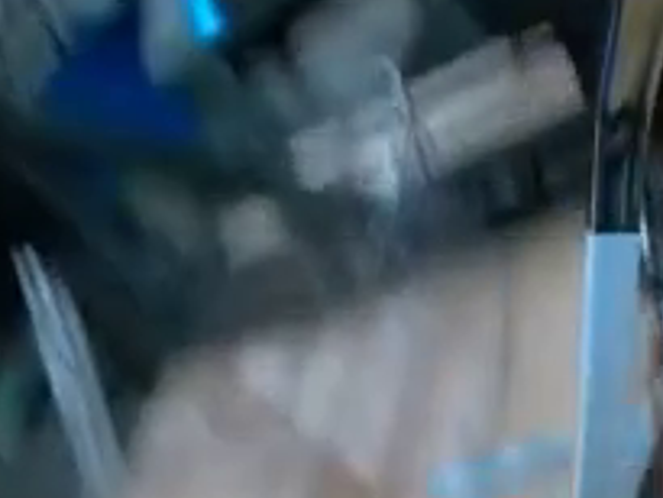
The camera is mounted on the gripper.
Q: Where along the depth axis is pixel column 121, row 418, counting from the camera?
1) 25.8 inches 2) 15.7 inches
A: 1
Q: Where along the depth axis is pixel column 95, row 147, counting from the camera?
1) 14.3 inches 2) 23.4 inches
A: 2
Q: Where along the depth axis is pixel column 192, row 315, counting from the camera?
1) 27.2 inches 2) 81.9 inches 3) 47.2 inches
A: 1
Q: Where along the depth axis is pixel column 105, row 418, counting from the camera?
1) 25.1 inches 2) 45.7 inches
A: 1
Q: Where along the depth axis is pixel column 276, row 299, counting from the camera?
1) 105.3 inches 2) 52.6 inches 3) 26.3 inches
A: 3
Q: Where along the depth axis is pixel column 318, row 344, counting from the camera?
1) 24.1 inches 2) 11.5 inches
A: 1
Q: Does pixel column 509, row 289 sit beyond the 10 inches mark from the camera?
1) No 2) Yes
A: 2
